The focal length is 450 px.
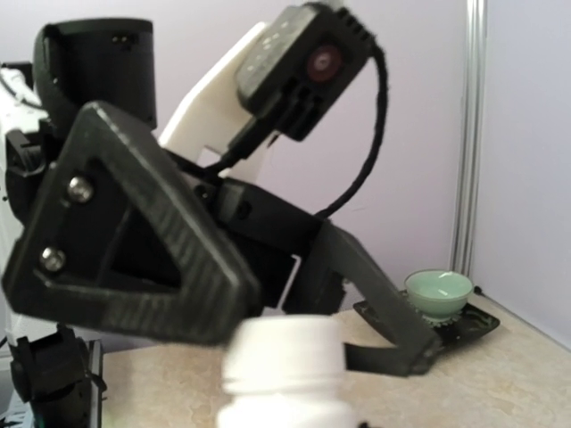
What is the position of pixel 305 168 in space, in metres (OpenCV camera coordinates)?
(0.042, -0.078, 0.784)

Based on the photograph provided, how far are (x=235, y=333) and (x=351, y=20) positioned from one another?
13.0 centimetres

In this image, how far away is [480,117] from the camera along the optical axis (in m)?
0.855

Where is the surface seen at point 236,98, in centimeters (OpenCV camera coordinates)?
(-1.8, -4.7, 18.2)

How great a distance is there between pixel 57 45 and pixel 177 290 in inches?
5.17

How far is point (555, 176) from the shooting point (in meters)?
0.700

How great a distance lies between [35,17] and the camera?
571 mm

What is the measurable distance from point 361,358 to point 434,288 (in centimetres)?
68.1

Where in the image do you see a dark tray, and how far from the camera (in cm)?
[477, 329], 70.9 cm

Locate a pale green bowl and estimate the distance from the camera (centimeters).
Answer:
[437,295], 78.7 centimeters

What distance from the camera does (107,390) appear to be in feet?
1.989

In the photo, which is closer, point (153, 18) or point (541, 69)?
point (153, 18)

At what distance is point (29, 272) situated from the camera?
11.6 cm

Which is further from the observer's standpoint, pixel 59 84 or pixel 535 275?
pixel 535 275

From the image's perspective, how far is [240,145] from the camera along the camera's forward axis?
182mm

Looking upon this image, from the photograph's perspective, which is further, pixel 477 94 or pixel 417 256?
pixel 417 256

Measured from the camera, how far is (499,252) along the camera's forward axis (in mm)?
851

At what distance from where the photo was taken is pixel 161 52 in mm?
648

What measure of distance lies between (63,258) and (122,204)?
0.022 m
